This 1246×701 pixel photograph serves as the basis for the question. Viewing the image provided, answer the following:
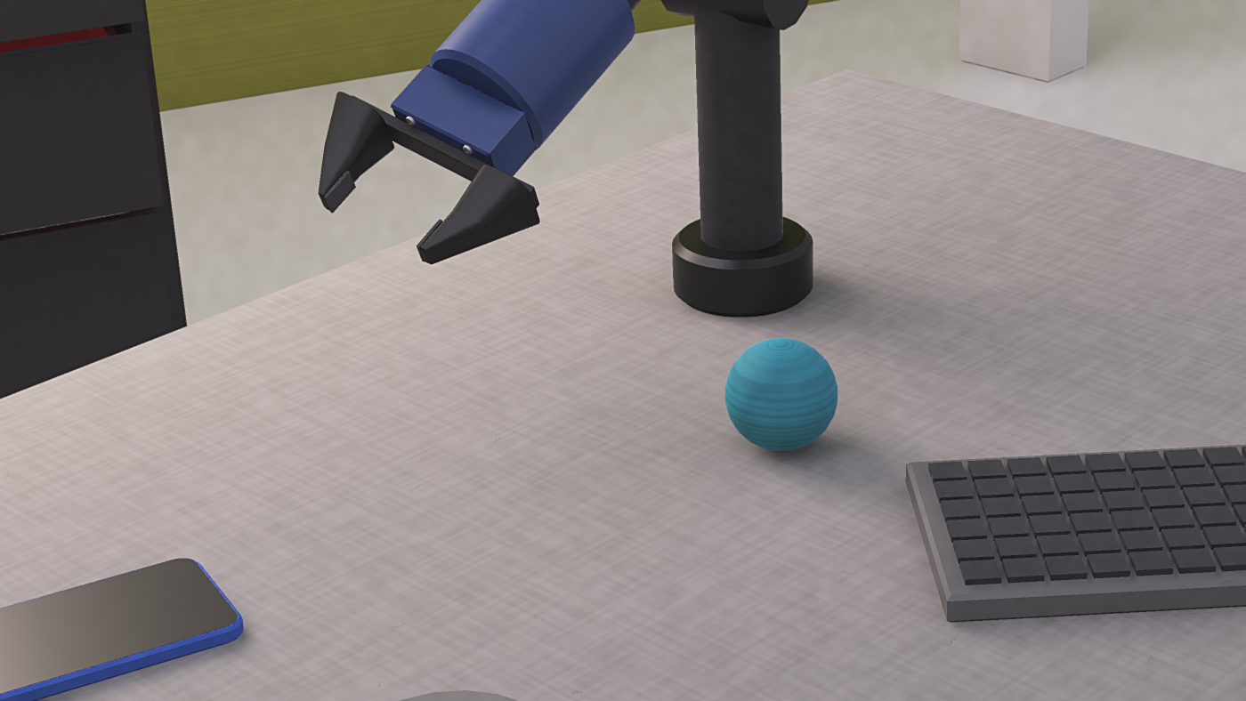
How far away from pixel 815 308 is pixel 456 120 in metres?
0.346

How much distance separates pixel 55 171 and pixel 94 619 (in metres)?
0.992

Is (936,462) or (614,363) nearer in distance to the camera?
(936,462)

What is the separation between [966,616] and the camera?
108.2cm

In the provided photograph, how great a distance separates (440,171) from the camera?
3.597m

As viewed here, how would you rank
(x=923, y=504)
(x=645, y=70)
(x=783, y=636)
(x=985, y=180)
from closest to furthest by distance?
(x=783, y=636), (x=923, y=504), (x=985, y=180), (x=645, y=70)

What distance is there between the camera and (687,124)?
3.736 metres

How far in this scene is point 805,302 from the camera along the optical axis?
140.4cm

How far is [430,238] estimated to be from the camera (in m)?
1.091

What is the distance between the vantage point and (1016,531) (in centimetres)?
112.2

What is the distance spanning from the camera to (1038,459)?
3.885 feet

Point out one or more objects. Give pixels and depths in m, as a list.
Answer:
- ball (780,394): 1.206 m

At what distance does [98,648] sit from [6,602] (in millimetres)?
79

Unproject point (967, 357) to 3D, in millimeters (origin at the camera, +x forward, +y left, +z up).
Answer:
(1330, -187, -4)

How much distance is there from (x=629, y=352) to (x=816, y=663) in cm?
33.3

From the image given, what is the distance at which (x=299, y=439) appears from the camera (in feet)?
4.179

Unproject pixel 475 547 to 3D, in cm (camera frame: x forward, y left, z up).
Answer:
(116.3, 7.0, -9.3)
